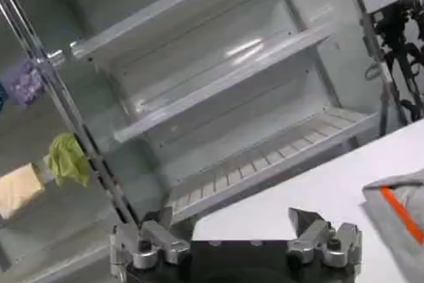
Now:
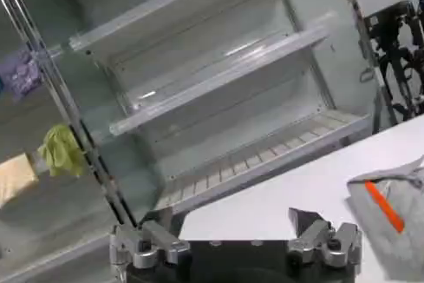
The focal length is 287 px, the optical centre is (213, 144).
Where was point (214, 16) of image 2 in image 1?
[215, 18]
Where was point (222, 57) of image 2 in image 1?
[225, 59]
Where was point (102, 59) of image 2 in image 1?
[104, 65]
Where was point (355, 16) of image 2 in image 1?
[359, 13]
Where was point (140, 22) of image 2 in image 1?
[141, 27]
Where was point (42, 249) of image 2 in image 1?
[50, 258]
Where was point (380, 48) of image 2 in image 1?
[385, 44]
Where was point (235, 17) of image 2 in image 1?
[236, 18]
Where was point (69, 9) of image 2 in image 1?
[70, 16]
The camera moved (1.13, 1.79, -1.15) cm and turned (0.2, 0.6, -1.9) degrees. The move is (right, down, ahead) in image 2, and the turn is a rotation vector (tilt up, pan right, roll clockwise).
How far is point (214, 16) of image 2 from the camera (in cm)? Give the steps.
Match in image 1: (215, 18)
Lens distortion: small
Without the rotation = (215, 18) rotated by (-0.2, -0.6, 1.9) degrees = (216, 19)
Shift in y = 19 - 16 = 3 px, too small to triangulate
Estimated depth: about 135.2 cm
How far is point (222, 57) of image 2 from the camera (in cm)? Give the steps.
Match in image 1: (225, 59)
Lens distortion: small
Without the rotation = (225, 59) rotated by (-0.2, -0.6, 1.9) degrees = (225, 61)
Shift in y = 61 - 57 = 4 px, too small to triangulate
Estimated depth: about 138.6 cm
